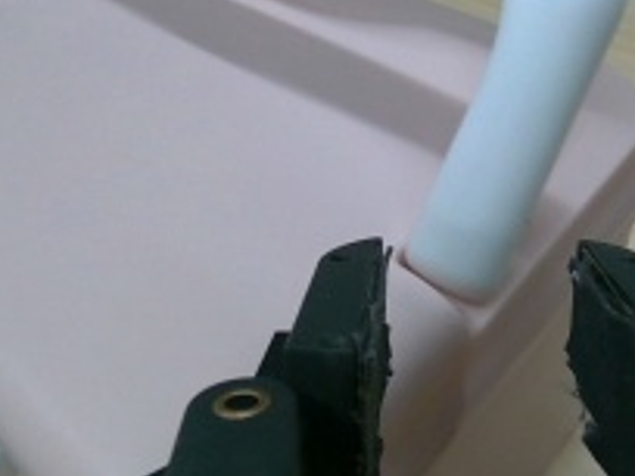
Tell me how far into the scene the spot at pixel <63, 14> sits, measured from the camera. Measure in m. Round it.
0.23 meters
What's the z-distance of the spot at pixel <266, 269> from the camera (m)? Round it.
0.14 meters
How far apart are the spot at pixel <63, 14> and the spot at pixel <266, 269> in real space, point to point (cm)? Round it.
13 centimeters
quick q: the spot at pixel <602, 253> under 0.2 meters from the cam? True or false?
True
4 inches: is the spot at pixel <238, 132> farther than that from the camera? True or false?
True
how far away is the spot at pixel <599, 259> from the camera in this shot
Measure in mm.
92 millimeters
